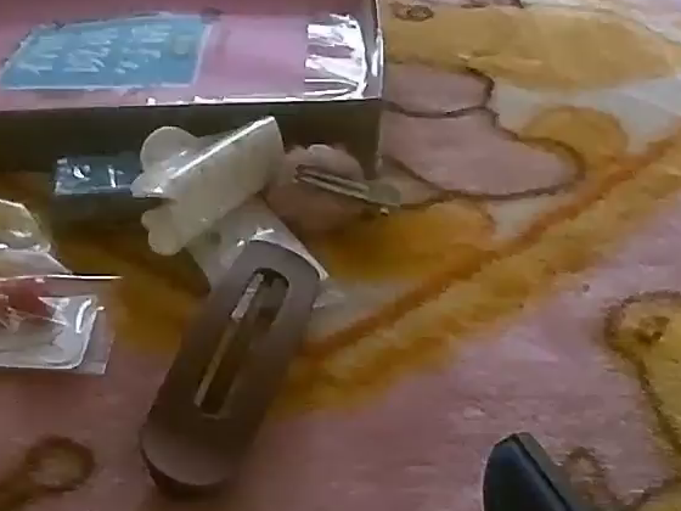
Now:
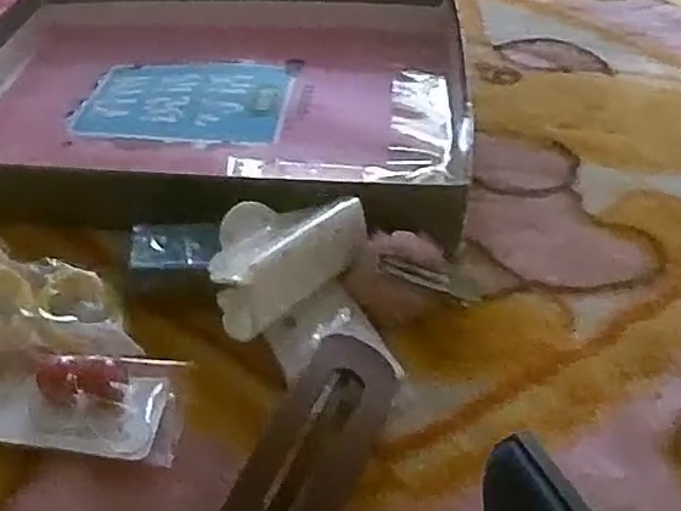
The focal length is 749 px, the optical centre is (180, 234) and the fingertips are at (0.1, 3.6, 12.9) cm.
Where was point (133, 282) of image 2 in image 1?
[60, 212]
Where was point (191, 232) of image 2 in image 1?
[113, 161]
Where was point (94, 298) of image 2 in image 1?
[22, 227]
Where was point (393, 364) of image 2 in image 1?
[316, 267]
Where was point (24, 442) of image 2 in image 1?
out of view
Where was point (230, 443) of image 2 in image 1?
[160, 351]
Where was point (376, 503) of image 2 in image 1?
[306, 397]
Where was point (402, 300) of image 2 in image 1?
[321, 210]
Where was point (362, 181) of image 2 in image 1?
[276, 103]
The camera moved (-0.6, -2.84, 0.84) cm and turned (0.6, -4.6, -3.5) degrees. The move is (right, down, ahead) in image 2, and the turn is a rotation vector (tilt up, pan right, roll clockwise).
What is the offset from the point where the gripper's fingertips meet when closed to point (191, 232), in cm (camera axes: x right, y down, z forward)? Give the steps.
Match in image 1: (113, 161)
Lens distortion: small
With the camera's turn undone = (113, 161) rotated by (-0.6, 4.6, 3.5) degrees = (178, 167)
Disparity in y = 167 - 232 = -65 px
Pixels from centre = 167 - 234 = -67 px
Depth = (focal length * move down - pixels from centre * move ahead) / disparity = (749 * (-2.84) - (-67) * 0.84) / (-65) = (-2127.16 - (-56.28)) / (-65) = -2070.88 / (-65) = 31.9 cm
Right of the camera = (x - centre x) * depth / focal length = (191 - 180) * 31.9 / 749 = 0.5 cm
Down from the camera = (y - centre y) * depth / focal length = (232 - 234) * 31.9 / 749 = -0.1 cm
Offset = (right, down, depth) - fingertips = (0.5, -0.1, 31.9) - (0.1, 3.6, 12.9) = (0.4, -3.7, 19.0) cm
Between the fingers? no
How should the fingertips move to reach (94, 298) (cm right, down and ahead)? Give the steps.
Match in image 1: (22, 227)
Lens distortion: small
With the camera's turn undone = (22, 227) rotated by (-0.6, 4.6, 3.5) degrees = (84, 227)
Disparity in y = 227 - 298 = -71 px
Pixels from centre = 227 - 234 = -7 px
Depth = (focal length * move down - pixels from centre * move ahead) / disparity = (749 * (-2.84) - (-7) * 0.84) / (-71) = (-2127.16 - (-5.88)) / (-71) = -2121.28 / (-71) = 29.9 cm
Right of the camera = (x - centre x) * depth / focal length = (94 - 180) * 29.9 / 749 = -3.4 cm
Down from the camera = (y - centre y) * depth / focal length = (298 - 234) * 29.9 / 749 = 2.6 cm
Offset = (right, down, depth) - fingertips = (-3.4, 2.6, 29.9) - (0.1, 3.6, 12.9) = (-3.5, -1.0, 17.0) cm
Between the fingers? no
